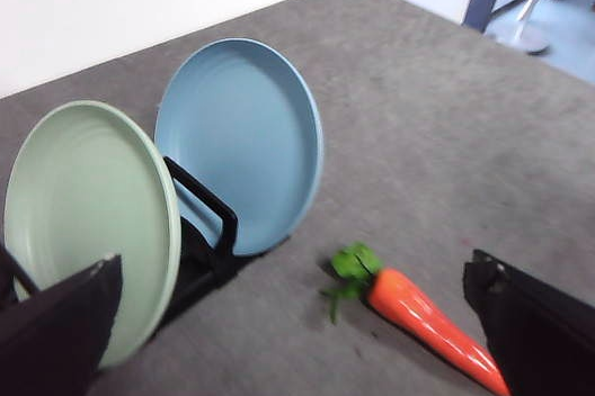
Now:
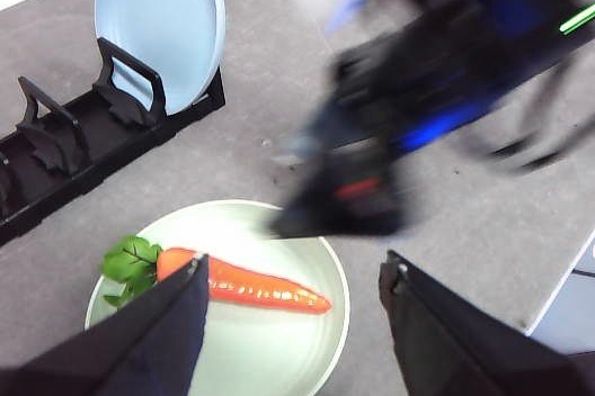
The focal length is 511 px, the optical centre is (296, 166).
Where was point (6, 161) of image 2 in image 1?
hidden
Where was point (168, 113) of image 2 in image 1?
[235, 252]
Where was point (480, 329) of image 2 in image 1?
on the gripper
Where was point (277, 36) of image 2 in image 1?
[338, 155]
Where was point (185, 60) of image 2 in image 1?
[261, 195]
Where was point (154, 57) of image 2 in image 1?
[221, 185]
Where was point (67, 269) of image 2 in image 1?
out of view
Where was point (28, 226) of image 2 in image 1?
out of view
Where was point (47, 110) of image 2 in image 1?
hidden
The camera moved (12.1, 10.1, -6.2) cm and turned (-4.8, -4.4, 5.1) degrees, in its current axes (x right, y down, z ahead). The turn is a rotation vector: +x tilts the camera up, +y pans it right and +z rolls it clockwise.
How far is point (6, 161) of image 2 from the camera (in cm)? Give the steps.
Match in image 1: hidden, so can't triangulate
Depth ≈ 44.4 cm
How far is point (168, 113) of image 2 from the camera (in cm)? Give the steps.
Match in image 1: (235, 252)
Lens distortion: small
With the camera's turn undone = (235, 252) rotated by (4.8, 4.4, -5.1) degrees = (281, 211)
Shift in x = 281 - 168 = 113 px
Pixels from centre = 281 - 296 = -15 px
Depth = (focal length * move right - pixels from centre * move ahead) / shift = (511 * 12.1 - (-15) * (-6.2)) / 113 = (6183.1 - 93) / 113 = 6090.1 / 113 = 53.9 cm
